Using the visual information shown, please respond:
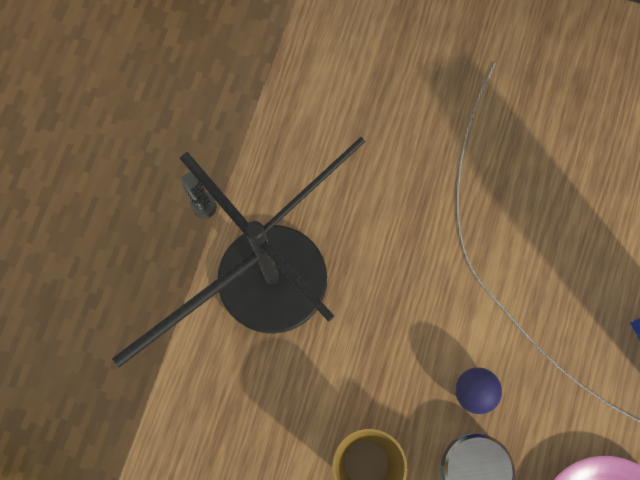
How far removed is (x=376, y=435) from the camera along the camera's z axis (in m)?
0.88

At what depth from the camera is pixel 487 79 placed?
3.458 ft

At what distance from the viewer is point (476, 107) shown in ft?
3.43

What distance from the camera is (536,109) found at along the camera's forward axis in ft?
3.43

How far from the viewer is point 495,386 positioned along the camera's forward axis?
906 millimetres

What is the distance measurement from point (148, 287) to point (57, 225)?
0.921 ft

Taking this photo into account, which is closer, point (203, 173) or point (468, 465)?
point (203, 173)

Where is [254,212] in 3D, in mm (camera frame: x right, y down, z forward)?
(-88, -37, 1014)

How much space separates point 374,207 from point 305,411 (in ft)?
0.93

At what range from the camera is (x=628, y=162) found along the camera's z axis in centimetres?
102.6

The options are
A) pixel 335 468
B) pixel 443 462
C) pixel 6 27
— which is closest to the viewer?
pixel 335 468

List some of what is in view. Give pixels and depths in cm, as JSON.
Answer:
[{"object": "ball", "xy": [478, 390], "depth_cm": 90.0}]

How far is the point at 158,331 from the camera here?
0.77 metres

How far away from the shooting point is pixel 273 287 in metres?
0.97

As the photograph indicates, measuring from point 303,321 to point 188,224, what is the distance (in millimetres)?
956

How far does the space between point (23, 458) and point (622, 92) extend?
1.48 meters

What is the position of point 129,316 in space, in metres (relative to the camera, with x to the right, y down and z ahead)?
(-0.457, 0.183, 1.808)

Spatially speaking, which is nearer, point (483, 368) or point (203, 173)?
point (203, 173)
